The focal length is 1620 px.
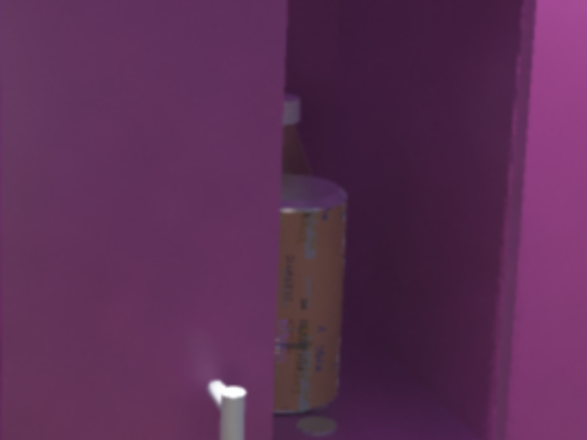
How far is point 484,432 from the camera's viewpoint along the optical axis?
2.818ft

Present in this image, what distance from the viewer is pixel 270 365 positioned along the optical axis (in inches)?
30.74

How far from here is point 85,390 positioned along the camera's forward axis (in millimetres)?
755

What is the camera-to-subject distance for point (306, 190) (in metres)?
0.88

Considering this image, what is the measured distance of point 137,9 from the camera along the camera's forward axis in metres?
0.71

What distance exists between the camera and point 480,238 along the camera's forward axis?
2.792 feet
